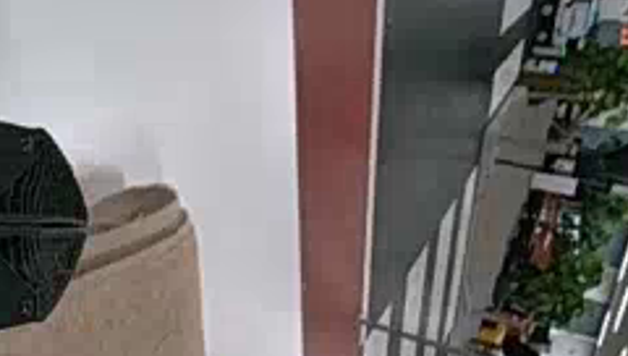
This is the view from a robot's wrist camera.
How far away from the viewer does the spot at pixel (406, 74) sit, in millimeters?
3599 mm.

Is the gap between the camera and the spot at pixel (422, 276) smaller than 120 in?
No.

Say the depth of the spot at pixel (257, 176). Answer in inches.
19.2 in.

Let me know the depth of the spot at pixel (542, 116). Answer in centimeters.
934.0 cm.

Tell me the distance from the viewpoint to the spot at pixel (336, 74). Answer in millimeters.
2741 mm.

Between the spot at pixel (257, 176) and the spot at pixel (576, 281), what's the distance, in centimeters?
1150.9 cm.

